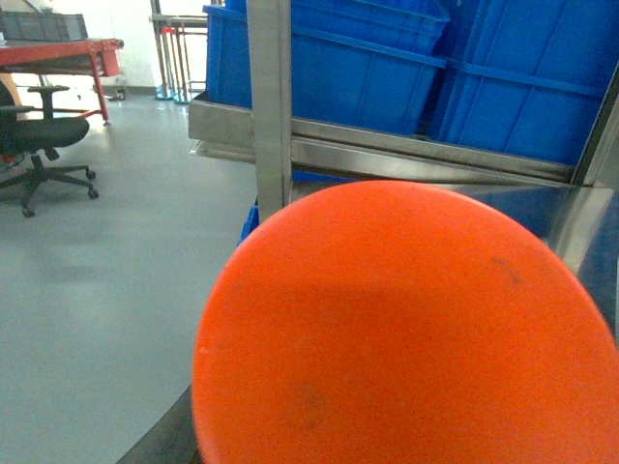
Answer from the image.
hey which is further back, pixel 560,60 or pixel 259,362 Pixel 560,60.
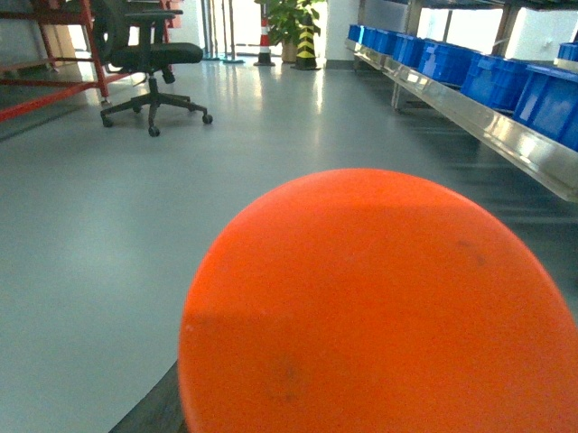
hey which is further back, pixel 550,136 or the capacitor seen at 375,308 Pixel 550,136.
